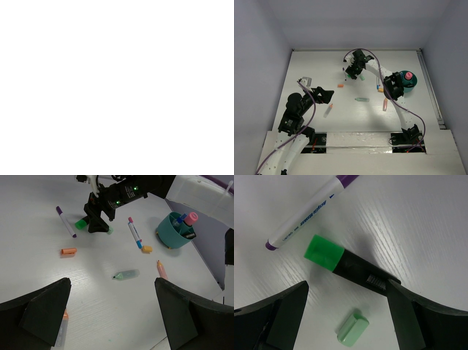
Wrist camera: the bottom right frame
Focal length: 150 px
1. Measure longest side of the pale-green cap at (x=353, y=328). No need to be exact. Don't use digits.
forty-two millimetres
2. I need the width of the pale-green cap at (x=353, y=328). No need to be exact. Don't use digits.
twenty-four millimetres
